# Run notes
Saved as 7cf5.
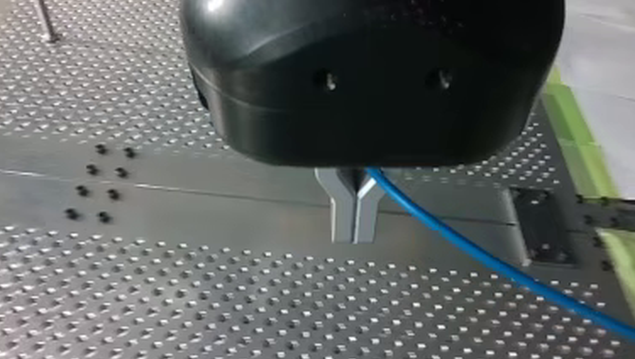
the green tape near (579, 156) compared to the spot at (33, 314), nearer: The spot at (33, 314)
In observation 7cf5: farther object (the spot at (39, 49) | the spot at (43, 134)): The spot at (39, 49)
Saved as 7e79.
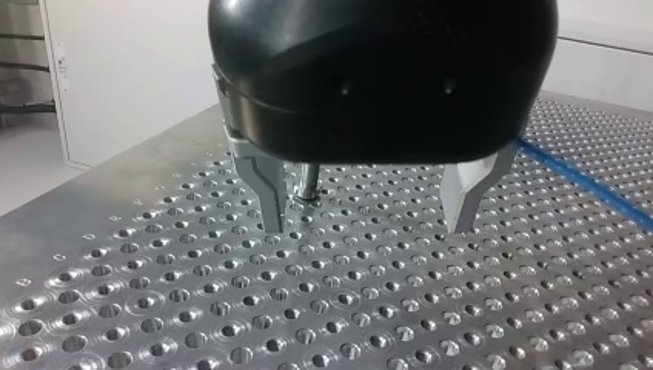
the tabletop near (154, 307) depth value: 20cm
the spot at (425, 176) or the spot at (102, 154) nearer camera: The spot at (425, 176)
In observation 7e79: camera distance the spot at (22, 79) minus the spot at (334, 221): 147cm
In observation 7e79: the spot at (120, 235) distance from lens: 25cm
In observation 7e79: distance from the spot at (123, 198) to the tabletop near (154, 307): 10cm
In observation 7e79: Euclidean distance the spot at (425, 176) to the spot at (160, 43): 119cm
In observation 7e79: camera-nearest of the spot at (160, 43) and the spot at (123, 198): The spot at (123, 198)
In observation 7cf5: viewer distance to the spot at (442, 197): 56cm
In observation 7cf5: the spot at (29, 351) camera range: 40cm
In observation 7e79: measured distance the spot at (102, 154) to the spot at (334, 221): 151cm
